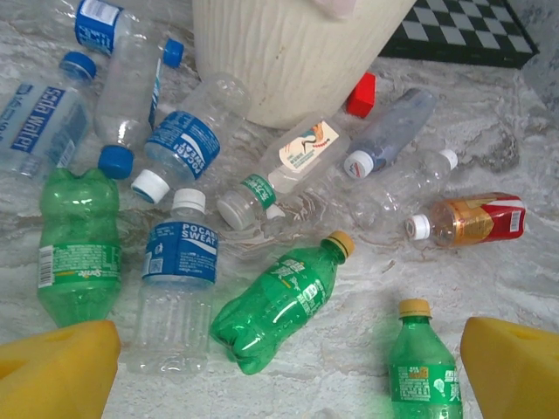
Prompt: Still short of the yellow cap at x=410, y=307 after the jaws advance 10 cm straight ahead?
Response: Yep.

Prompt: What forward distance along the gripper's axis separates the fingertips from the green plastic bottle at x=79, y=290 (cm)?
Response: Roughly 13.8 cm.

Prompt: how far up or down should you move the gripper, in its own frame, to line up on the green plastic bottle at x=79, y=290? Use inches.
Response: Down: 3.8 in.

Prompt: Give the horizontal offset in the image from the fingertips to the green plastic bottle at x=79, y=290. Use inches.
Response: Left: 6.3 in.

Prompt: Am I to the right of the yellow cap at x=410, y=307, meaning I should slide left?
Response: Nope.

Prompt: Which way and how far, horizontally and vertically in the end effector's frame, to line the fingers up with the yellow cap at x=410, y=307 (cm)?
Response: Right: 12.4 cm and down: 16.4 cm.

